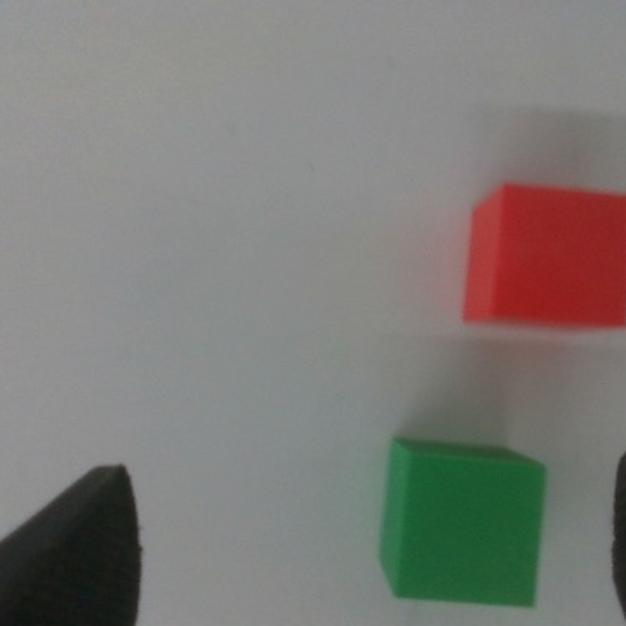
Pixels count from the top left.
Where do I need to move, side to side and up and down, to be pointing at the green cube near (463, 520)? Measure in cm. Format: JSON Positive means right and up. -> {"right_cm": 3.2, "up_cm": -9.2}
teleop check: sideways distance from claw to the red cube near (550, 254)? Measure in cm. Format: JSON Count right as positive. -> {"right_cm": 6.5}
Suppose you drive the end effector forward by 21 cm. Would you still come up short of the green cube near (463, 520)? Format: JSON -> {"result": false}
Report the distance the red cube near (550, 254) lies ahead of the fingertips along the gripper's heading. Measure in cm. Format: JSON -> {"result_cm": 17.0}
